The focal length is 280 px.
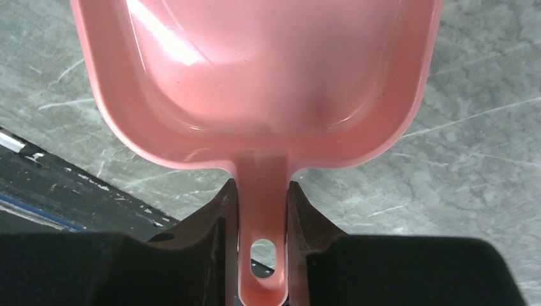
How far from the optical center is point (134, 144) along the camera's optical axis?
0.407ft

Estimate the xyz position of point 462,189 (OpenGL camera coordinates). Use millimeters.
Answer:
(151, -31, -221)

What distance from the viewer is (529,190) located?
0.225 m

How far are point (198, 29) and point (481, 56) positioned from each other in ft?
0.495

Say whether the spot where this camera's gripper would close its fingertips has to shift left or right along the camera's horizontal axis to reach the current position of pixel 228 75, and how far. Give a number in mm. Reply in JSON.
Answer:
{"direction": "left", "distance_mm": 19}

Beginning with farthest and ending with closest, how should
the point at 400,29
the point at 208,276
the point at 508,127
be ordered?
1. the point at 508,127
2. the point at 400,29
3. the point at 208,276

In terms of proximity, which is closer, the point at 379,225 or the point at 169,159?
the point at 169,159

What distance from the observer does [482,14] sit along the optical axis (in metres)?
0.136

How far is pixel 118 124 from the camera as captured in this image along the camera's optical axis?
0.395ft

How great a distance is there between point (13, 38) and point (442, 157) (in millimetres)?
264

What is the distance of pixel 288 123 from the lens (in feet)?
0.508

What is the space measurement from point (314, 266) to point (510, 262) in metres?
0.377

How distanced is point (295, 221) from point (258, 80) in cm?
8.4

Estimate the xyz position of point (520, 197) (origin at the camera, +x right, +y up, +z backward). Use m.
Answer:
(0.206, -0.038, -0.230)

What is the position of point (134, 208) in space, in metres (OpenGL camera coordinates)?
(-0.113, -0.046, -0.220)

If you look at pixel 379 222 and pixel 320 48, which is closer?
pixel 320 48

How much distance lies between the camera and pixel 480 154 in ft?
0.646

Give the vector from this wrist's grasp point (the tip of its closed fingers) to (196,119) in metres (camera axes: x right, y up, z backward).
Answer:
(-0.037, 0.036, -0.002)

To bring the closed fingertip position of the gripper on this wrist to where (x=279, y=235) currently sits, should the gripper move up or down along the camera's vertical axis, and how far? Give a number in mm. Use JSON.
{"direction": "down", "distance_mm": 22}

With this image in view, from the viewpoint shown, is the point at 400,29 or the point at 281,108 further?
the point at 281,108

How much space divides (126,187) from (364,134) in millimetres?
174

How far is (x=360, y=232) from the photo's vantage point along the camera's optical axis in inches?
10.02

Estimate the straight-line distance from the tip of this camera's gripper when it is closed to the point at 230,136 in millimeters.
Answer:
33

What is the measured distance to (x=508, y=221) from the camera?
9.96 inches

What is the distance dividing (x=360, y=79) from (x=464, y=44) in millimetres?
59

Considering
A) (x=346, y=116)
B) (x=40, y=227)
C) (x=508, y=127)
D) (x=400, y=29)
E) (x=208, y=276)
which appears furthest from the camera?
(x=40, y=227)

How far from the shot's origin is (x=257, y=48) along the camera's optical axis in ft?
0.453
